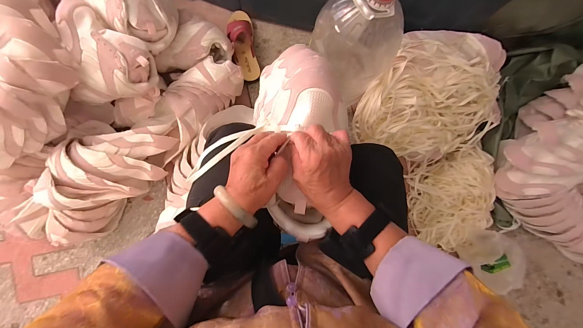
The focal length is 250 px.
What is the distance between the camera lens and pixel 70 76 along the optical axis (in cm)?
54.0

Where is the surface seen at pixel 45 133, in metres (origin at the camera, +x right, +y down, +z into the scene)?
(-0.557, -0.070, 0.577)

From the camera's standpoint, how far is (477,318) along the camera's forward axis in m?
0.221

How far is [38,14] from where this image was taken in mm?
513

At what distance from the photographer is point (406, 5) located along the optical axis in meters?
0.637

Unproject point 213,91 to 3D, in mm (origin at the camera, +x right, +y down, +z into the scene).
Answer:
(-210, -195, 689)

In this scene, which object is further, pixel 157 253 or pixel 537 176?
pixel 537 176

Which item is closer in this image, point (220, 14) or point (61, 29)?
point (61, 29)

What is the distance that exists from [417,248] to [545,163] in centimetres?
67.4

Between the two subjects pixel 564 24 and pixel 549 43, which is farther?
pixel 549 43

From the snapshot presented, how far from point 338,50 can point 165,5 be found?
0.434 metres

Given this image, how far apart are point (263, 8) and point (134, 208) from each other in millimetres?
714

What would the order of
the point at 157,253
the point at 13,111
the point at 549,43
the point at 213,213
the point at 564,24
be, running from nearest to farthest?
the point at 157,253, the point at 213,213, the point at 13,111, the point at 564,24, the point at 549,43

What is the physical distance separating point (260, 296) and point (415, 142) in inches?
22.92

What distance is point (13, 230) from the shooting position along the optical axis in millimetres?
647

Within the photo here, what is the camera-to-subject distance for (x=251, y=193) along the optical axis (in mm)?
291

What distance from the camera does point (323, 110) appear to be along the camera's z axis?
37.0cm

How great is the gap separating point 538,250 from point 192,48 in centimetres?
128.0

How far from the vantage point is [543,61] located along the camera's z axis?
2.544ft

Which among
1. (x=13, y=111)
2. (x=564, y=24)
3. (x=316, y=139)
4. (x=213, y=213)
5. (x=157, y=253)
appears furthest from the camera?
(x=564, y=24)

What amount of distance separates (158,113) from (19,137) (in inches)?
11.09

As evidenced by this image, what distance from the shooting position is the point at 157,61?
71.5 cm

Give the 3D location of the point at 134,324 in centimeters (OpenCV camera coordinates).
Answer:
(-13.9, 14.2, 22.6)
